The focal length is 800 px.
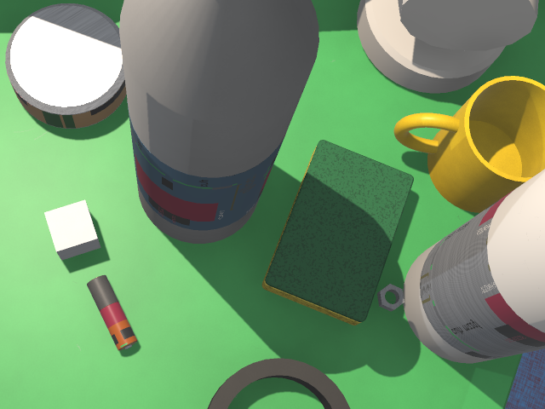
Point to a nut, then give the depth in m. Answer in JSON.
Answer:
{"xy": [397, 294], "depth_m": 0.563}

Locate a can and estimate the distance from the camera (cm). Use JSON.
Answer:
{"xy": [67, 66], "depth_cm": 54.6}

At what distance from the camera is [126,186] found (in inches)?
22.22

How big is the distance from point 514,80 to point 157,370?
1.010 ft

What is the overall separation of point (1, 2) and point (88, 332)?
25.7cm

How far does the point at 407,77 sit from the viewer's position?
1.949ft

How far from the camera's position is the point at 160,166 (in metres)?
0.419

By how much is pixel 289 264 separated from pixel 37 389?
0.186 m

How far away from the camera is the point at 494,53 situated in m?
0.591

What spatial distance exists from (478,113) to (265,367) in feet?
0.805

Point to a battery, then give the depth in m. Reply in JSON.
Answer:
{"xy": [111, 313], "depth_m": 0.525}

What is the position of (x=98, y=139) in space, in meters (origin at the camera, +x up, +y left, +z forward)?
(0.047, 0.126, 0.571)

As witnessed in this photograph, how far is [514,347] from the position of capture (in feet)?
1.516

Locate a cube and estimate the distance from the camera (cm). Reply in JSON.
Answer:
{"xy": [72, 230], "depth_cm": 52.3}

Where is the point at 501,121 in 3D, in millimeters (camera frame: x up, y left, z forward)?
(62, -170, 599)

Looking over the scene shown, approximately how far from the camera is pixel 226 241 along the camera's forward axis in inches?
22.16

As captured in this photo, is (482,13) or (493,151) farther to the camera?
(493,151)

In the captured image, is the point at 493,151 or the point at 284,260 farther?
the point at 493,151

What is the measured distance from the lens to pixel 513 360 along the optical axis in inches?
22.30

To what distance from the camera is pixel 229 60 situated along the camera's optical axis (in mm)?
315
